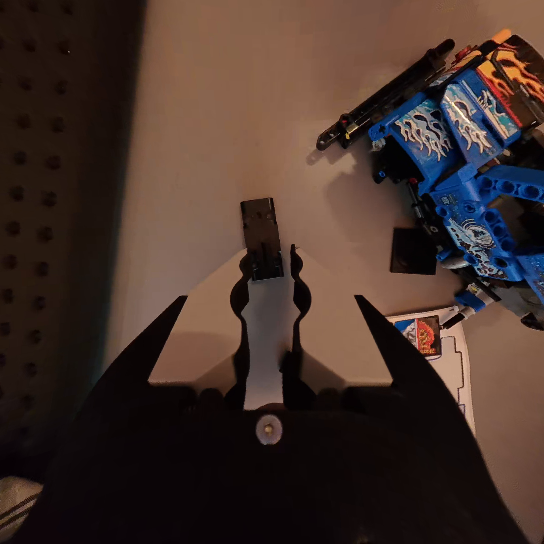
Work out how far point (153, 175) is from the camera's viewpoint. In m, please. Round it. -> About 0.16 m.
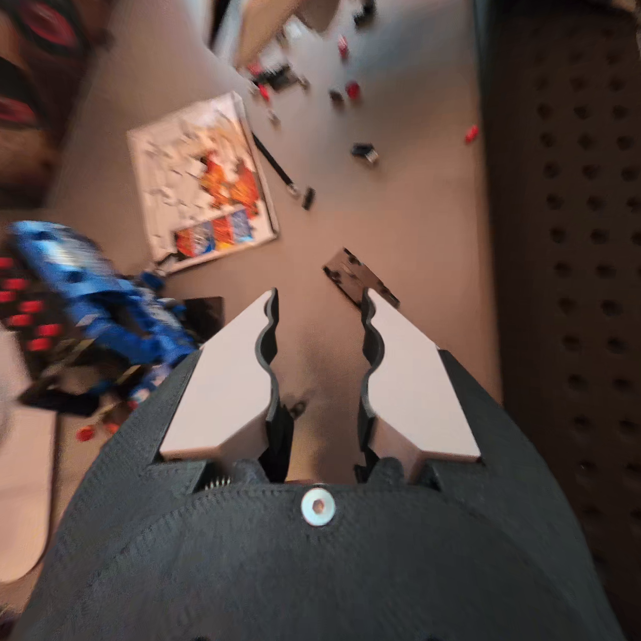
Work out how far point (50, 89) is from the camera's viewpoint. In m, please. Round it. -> About 0.24 m.
